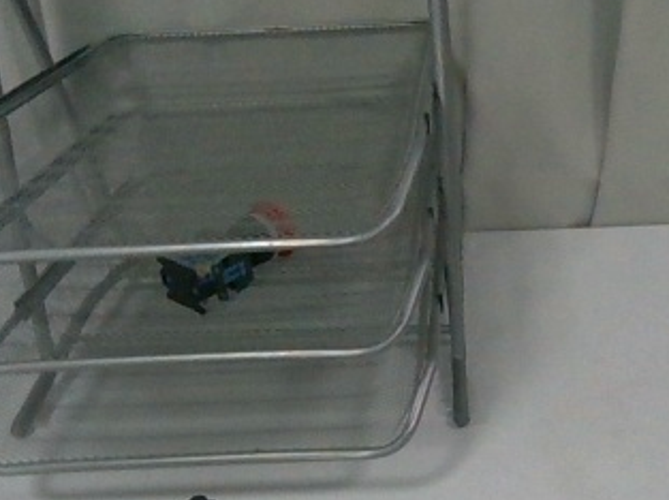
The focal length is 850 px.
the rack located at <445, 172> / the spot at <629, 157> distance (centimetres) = 24.5
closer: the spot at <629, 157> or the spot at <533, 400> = spot at <533, 400>
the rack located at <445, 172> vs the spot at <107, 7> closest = rack located at <445, 172>
